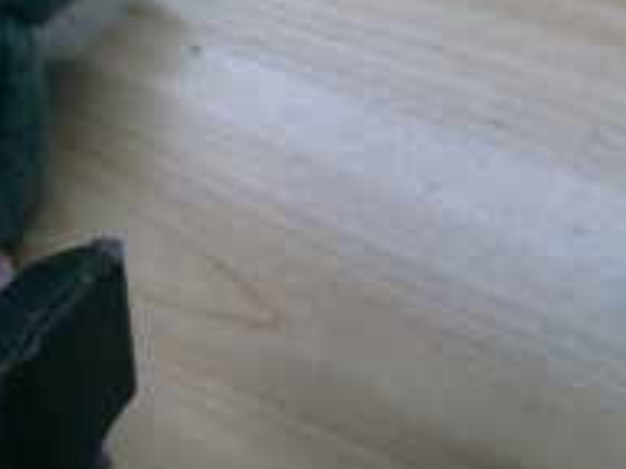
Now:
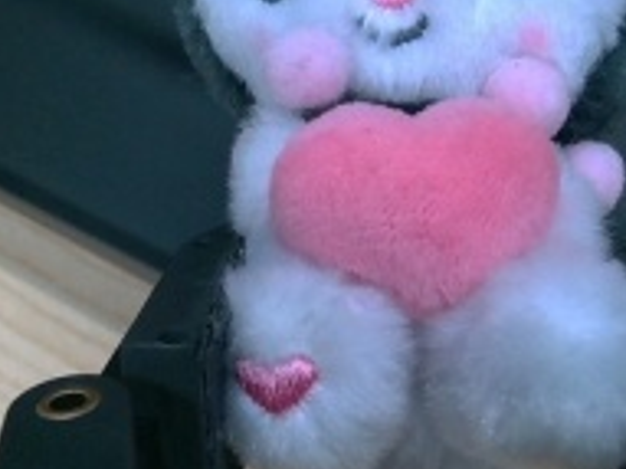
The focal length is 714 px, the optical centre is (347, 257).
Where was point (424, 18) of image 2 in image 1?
moved
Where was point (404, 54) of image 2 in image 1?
moved
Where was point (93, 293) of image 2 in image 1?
out of view
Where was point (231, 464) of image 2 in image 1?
on the gripper
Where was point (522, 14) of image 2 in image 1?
moved
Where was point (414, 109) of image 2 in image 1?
moved
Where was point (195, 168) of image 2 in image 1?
out of view
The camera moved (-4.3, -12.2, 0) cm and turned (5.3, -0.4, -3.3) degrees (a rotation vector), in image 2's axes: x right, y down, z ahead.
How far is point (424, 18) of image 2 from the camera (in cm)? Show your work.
In image 1: it moved, so can't triangulate
Depth ~ 7.3 cm
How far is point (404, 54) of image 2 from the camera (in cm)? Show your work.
In image 1: it moved, so can't triangulate
Depth ~ 7.4 cm
